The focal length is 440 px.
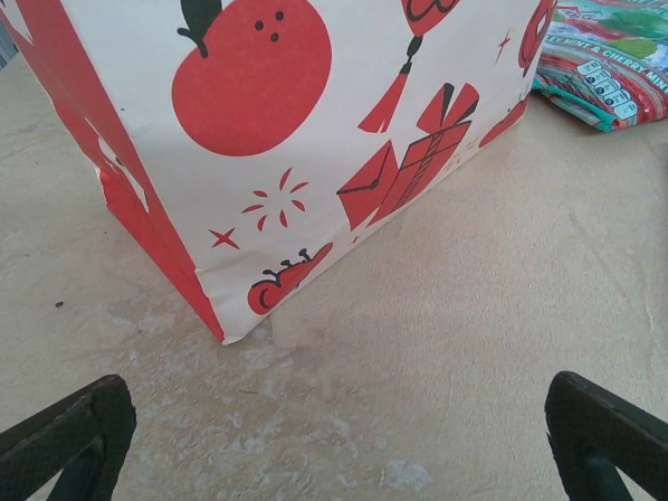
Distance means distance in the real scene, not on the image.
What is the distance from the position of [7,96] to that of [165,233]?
0.886ft

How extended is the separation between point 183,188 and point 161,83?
27 mm

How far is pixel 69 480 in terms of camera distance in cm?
8.1

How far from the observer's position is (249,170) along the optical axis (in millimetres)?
112

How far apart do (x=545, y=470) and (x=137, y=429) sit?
0.458 ft

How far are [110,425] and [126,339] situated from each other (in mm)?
99

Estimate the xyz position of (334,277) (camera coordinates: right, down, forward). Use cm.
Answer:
(0.0, 1.2, 19.2)

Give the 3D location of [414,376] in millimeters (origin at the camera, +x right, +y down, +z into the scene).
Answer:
(30, 47, 163)

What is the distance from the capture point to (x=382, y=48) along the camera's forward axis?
114 millimetres

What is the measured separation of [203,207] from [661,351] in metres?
0.173

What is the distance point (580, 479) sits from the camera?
8.1 centimetres

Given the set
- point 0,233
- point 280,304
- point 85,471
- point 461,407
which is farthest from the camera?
point 0,233

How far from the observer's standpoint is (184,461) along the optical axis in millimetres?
148

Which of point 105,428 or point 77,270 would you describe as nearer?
point 105,428

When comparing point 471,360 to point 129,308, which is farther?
point 129,308

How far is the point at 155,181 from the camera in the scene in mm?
98

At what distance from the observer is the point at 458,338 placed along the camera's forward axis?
0.172 metres

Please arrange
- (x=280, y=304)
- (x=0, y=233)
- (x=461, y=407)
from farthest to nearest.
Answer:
1. (x=0, y=233)
2. (x=280, y=304)
3. (x=461, y=407)

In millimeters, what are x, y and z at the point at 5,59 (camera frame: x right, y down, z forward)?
(-295, -171, 382)

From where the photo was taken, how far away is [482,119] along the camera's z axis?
0.625 ft

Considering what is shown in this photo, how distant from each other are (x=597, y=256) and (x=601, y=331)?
1.51 inches

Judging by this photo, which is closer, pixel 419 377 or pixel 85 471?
pixel 85 471

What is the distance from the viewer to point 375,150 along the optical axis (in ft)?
0.465
